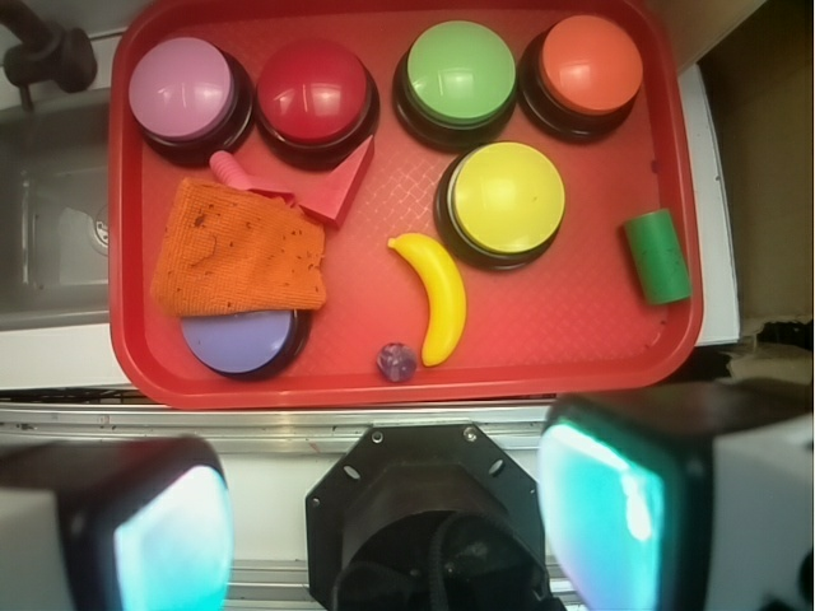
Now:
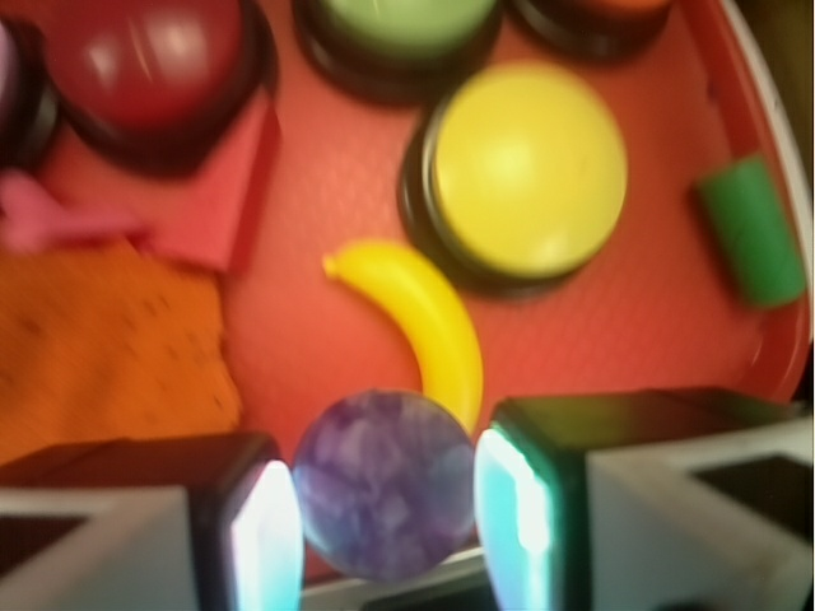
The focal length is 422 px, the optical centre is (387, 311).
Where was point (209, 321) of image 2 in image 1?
[318, 249]
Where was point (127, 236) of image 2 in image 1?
[283, 195]
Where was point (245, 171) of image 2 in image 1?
[353, 173]
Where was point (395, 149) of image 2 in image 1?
[437, 174]
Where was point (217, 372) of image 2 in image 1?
[317, 276]
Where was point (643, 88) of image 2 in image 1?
[603, 158]
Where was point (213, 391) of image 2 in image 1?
[315, 284]
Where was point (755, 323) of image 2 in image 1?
[658, 321]
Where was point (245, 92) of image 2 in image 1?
[360, 130]
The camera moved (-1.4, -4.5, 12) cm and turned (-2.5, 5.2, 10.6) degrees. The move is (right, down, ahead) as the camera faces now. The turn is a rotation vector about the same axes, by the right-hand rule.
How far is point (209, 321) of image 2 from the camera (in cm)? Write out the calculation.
Match in image 1: (318, 249)
Lens distortion: small
Without the rotation = (318, 249) rotated by (2.5, -5.2, -10.6) degrees = (265, 246)
Parallax in y = 246 - 321 = -75 px
Pixels from centre = 246 - 311 = -65 px
Depth = (focal length · move down - pixels from centre · move ahead) / parallax = (422 · (-4.5) - (-65) · 12) / (-75) = (-1899 - (-780)) / (-75) = -1119 / (-75) = 14.9 cm
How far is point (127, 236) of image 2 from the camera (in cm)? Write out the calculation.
Match in image 1: (283, 195)
Lens distortion: small
Without the rotation = (283, 195) rotated by (2.5, -5.2, -10.6) degrees = (218, 197)
Parallax in x = 218 - 127 = 91 px
Pixels from centre = 218 - 387 = -169 px
Depth = (focal length · move right - pixels from centre · move ahead) / parallax = (422 · (-1.4) - (-169) · 12) / 91 = (-590.8 - (-2028)) / 91 = 1437.2 / 91 = 15.8 cm
